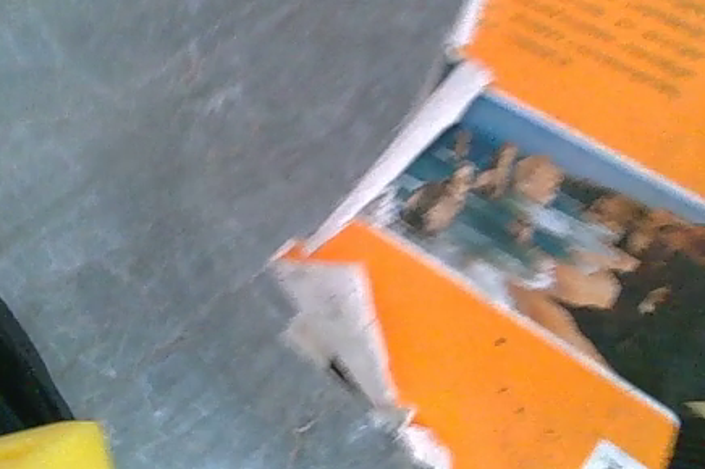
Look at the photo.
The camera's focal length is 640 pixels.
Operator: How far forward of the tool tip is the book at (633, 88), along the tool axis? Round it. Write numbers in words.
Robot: ten centimetres
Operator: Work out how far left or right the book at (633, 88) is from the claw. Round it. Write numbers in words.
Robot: right seven centimetres
